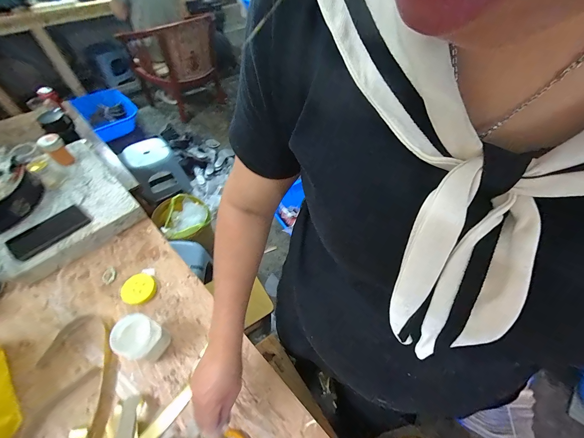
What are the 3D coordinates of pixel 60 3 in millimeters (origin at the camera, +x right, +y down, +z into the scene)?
(-1485, -1384, 1590)

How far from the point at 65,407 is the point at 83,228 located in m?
0.380

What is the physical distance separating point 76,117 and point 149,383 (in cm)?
160.1

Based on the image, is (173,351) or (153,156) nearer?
(173,351)

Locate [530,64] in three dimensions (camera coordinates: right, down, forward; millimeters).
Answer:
(114, -74, 119)

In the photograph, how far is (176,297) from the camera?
59.6 centimetres

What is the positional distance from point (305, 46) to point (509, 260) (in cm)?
17.5

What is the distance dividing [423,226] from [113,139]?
232.0 cm

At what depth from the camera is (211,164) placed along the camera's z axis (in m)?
1.772

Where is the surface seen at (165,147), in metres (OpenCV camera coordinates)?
(-0.802, -0.450, 1.566)

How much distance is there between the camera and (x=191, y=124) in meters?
2.120

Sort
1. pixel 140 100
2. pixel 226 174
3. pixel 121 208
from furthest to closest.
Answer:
pixel 140 100 → pixel 226 174 → pixel 121 208

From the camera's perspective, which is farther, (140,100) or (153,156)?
(140,100)

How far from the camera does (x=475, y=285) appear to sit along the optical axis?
137mm

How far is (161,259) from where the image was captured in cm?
65.2

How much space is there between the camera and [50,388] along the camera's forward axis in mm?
506

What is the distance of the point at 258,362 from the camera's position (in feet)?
1.756

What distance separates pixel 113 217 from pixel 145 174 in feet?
3.183

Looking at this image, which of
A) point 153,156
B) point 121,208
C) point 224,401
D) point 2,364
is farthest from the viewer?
point 153,156

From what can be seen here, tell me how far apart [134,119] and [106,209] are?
182.6 centimetres

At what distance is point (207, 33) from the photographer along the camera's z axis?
1799mm

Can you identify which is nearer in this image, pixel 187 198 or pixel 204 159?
pixel 187 198

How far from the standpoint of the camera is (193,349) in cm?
53.4
